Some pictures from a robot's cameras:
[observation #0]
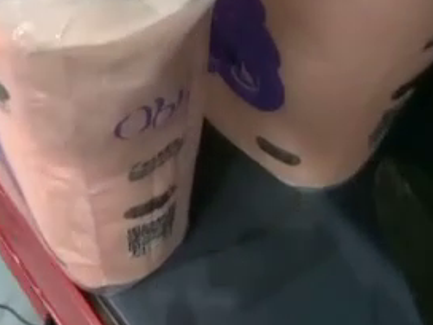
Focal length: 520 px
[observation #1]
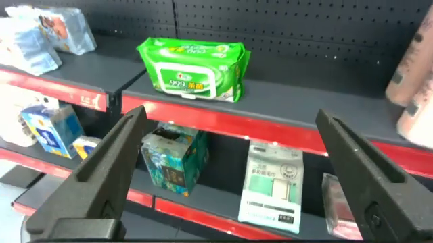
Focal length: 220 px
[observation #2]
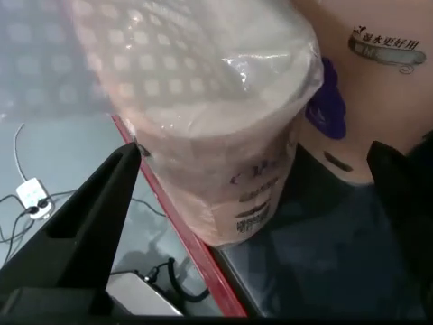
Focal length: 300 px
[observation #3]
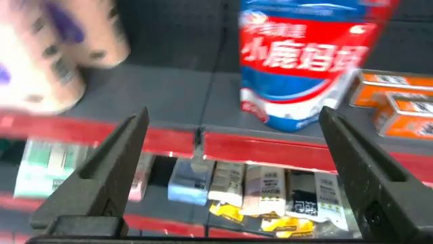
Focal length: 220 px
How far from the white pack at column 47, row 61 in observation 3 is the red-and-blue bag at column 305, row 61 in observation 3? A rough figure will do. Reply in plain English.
314 mm

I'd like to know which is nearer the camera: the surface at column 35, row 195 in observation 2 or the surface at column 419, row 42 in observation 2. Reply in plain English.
Looks like the surface at column 419, row 42 in observation 2.

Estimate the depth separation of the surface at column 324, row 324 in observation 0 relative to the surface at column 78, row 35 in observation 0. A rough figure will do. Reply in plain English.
143 mm more distance.

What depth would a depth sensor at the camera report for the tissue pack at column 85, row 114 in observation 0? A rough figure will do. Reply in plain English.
Somewhere near 145 mm.

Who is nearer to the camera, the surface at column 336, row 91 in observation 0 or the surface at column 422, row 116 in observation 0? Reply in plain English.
The surface at column 336, row 91 in observation 0 is closer.

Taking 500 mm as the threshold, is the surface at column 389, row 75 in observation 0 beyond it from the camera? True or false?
false

